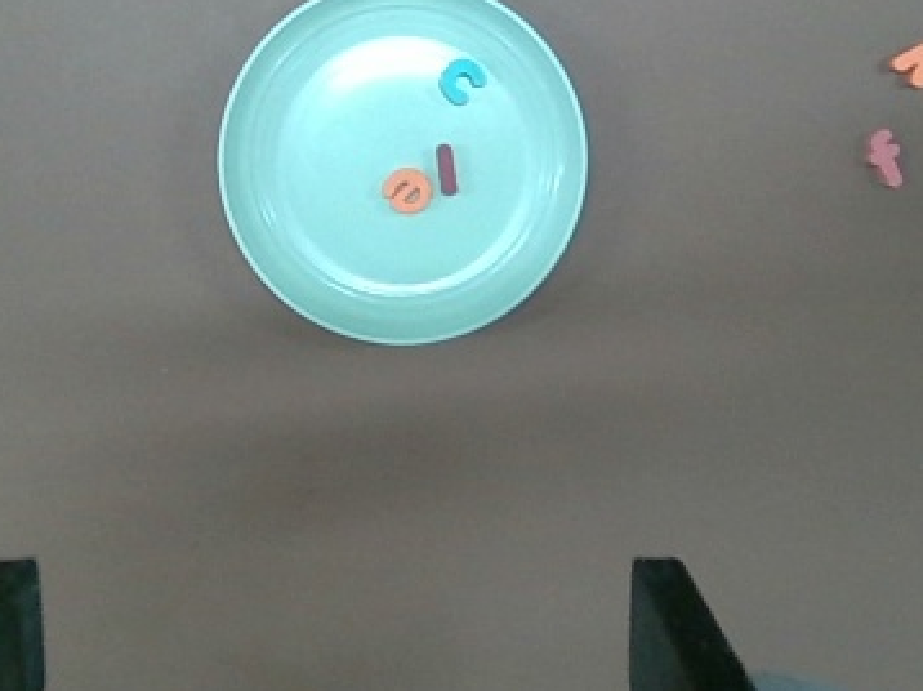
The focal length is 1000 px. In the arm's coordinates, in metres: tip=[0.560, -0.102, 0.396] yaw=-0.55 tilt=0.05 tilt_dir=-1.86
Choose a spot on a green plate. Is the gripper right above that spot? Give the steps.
Green plate: pixel (346, 243)
Spot straight below the gripper: (375, 219)
Gap right in the picture: about -0.016 m
Gap up in the picture: about -0.012 m
Picture right, in the arm's axes = (cos(yaw), sin(yaw)) = (cos(-0.55), sin(-0.55)) = (0.853, -0.523)
Picture up, in the arm's axes = (-sin(yaw), cos(yaw)) = (0.523, 0.853)
Move = gap right * picture right + gap up * picture up = -0.016 * (0.853, -0.523) + (-0.012) * (0.523, 0.853) = (-0.020, -0.002) m
Goal = tip + move = (0.560, -0.102) + (-0.020, -0.002) = (0.540, -0.104) m
Length of the move = sqrt((-0.020)^2 + (-0.002)^2) = 0.02010 m
Lined up (within 0.02 m)? 0.02010 >= 0.02, so no
